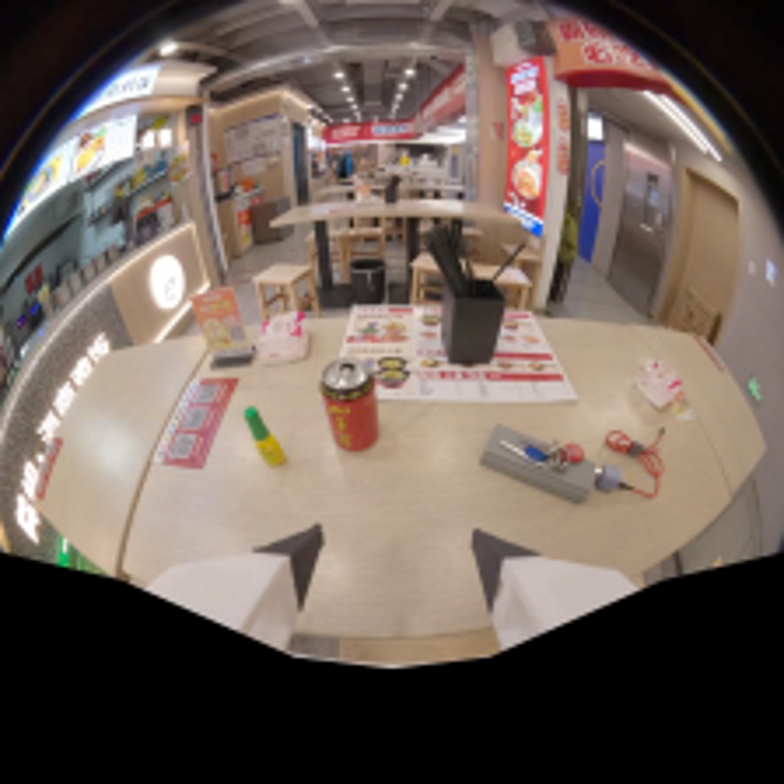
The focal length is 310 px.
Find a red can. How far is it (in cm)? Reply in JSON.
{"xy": [351, 404], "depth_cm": 33.7}
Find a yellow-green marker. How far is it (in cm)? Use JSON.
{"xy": [264, 435], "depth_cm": 34.5}
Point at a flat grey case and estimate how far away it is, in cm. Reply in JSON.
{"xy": [540, 463], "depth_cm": 33.4}
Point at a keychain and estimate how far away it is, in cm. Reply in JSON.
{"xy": [572, 453], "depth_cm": 33.5}
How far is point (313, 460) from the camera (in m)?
0.388
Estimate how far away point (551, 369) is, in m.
0.510
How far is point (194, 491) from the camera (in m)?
0.343
